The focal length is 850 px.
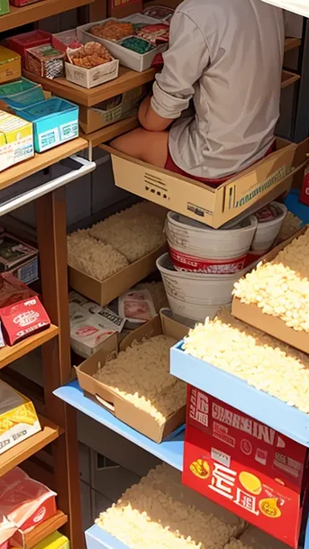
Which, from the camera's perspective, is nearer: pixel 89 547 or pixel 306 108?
pixel 89 547

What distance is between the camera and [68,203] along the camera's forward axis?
117 inches

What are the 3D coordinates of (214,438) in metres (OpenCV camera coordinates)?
(0.16, 0.44, 2.30)

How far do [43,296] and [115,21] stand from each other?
33.9 inches

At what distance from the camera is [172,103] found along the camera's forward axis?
2.41 meters

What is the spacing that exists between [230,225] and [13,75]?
80cm

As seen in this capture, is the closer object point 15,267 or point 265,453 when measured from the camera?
point 265,453

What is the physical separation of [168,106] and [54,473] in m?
1.34

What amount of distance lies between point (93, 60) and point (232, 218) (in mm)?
636

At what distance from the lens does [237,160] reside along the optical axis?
8.29ft

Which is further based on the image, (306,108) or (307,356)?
(306,108)

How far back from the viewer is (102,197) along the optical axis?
3113mm

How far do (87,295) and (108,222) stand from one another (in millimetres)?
331

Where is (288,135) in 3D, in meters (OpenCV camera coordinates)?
(0.54, -0.56, 3.44)

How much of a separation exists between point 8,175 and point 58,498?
1.34m

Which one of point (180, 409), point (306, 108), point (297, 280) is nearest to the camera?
point (297, 280)

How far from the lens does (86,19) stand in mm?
2644

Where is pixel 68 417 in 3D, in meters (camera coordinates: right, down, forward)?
(-0.28, 0.47, 2.82)

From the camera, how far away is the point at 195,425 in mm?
2325

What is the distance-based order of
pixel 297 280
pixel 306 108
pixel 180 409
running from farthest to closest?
pixel 306 108, pixel 180 409, pixel 297 280

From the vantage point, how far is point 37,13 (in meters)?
2.23

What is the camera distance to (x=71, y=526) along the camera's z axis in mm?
2984

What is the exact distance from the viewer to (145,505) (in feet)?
8.78
